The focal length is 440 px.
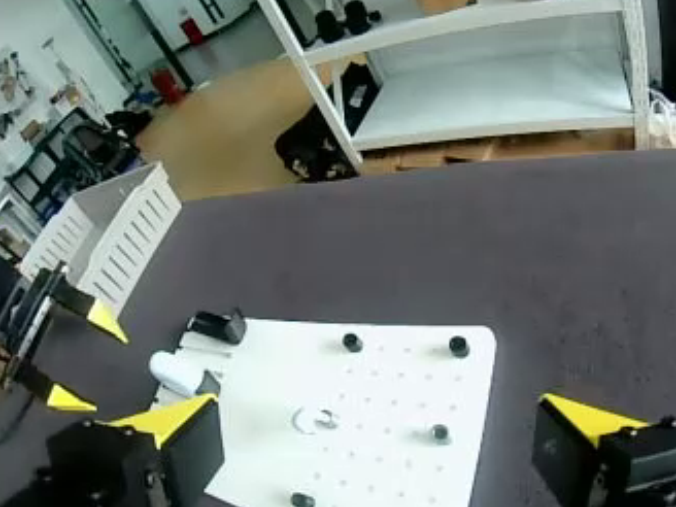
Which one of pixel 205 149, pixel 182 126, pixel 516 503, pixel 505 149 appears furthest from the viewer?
pixel 182 126

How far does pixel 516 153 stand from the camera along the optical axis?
1.462 m

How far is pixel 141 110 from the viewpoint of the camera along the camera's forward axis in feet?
14.763

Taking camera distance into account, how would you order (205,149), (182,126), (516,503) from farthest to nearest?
(182,126) > (205,149) > (516,503)

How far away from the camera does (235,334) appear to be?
0.361m

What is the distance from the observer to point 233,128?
291.5 centimetres

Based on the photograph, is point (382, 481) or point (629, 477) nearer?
point (629, 477)

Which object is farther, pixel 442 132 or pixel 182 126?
pixel 182 126

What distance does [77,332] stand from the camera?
1.819 feet

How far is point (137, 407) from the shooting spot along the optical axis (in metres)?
0.397

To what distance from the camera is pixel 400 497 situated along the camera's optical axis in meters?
0.230

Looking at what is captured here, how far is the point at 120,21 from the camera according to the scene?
11.897 ft

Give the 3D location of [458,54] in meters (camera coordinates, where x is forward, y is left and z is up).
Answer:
(1.755, -0.519, 0.895)

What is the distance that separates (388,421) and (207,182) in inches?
97.24

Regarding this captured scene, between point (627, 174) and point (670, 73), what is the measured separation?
135.3 centimetres

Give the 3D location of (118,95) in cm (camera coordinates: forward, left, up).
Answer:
(436.5, 258.6, 179.1)

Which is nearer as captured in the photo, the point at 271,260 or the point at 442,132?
the point at 271,260

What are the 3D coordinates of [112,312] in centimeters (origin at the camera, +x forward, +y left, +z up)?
(52.0, 30.1, -7.7)

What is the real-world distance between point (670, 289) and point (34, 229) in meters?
4.261

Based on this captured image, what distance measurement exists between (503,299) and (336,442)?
6.03 inches

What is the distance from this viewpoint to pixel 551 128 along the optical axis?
132.6 cm

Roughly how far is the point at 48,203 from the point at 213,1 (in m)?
2.364

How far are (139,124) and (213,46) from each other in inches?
45.25
